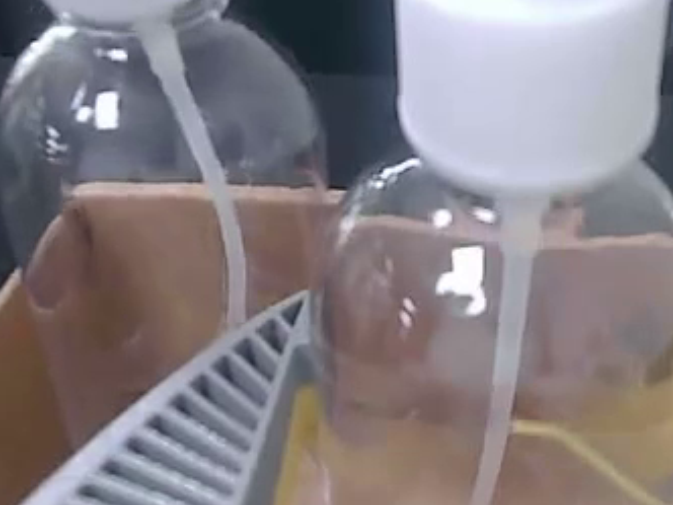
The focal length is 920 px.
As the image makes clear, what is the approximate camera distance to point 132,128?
0.389 feet

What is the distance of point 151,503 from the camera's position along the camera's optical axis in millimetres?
90

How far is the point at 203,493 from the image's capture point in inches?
3.62

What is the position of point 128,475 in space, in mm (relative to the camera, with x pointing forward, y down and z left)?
(93, 21, 19)

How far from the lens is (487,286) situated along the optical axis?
0.313ft

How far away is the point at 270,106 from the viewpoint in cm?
12.0

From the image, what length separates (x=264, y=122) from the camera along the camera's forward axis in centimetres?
12.0

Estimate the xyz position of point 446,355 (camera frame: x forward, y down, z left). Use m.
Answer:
(0.100, 0.011, -0.012)

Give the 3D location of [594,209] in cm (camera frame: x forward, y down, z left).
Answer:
(9.3, -0.4, -2.6)

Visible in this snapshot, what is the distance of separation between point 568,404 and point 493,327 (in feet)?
0.042

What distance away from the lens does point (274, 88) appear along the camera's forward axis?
120 millimetres

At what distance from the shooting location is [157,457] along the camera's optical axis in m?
0.095

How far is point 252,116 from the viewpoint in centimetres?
11.9
